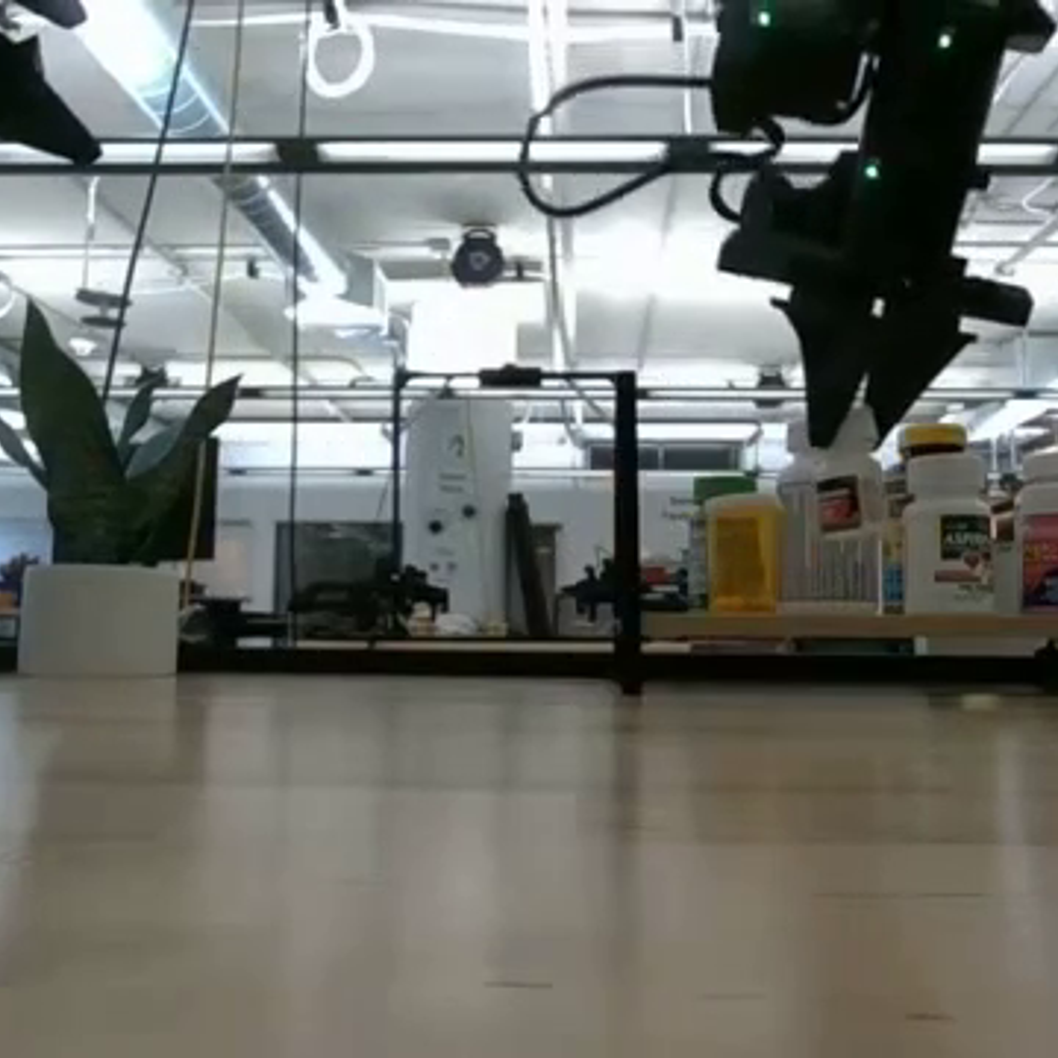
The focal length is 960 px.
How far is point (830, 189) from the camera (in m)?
0.481
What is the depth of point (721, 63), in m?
0.462
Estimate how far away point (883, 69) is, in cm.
45.2
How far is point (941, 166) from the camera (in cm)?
44.2
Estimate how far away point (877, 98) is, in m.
0.454
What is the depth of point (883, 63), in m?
0.452
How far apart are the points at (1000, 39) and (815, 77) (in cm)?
8.3
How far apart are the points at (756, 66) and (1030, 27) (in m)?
0.121
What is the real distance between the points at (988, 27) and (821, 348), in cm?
15.7
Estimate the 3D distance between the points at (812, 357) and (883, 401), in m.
0.053
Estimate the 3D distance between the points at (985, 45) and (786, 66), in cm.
8.8
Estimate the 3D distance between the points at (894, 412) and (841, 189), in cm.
11.7
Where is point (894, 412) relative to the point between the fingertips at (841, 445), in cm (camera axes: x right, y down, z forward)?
2.6, -1.6, -0.7
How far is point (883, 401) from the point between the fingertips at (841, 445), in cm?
3.2
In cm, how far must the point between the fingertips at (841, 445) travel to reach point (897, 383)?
4.3
